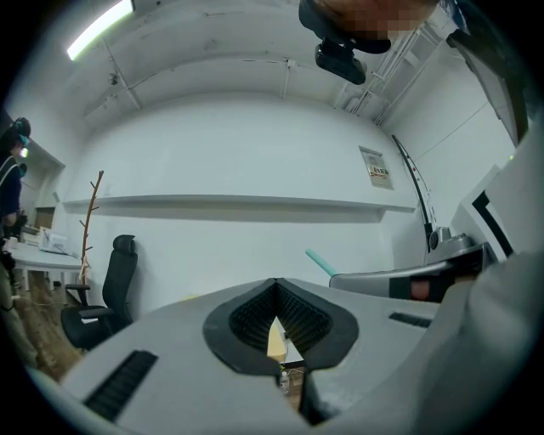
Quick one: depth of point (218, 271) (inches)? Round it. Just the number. 35
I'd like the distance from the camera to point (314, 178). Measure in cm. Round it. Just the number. 104
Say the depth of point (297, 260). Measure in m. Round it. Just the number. 1.00
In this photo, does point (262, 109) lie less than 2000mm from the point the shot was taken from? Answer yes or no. yes
